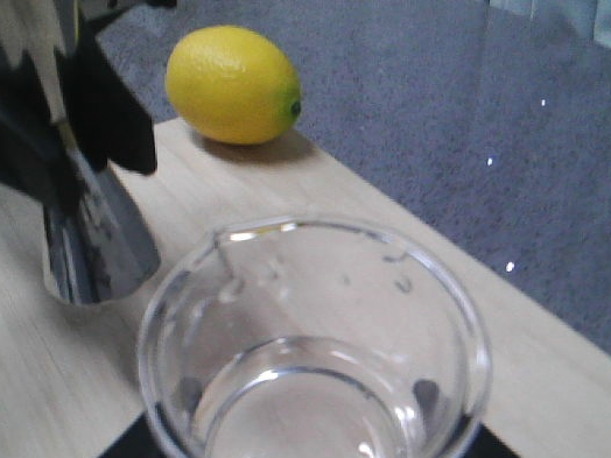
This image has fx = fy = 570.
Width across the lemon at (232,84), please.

8.0 cm

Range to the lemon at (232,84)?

31.3 cm

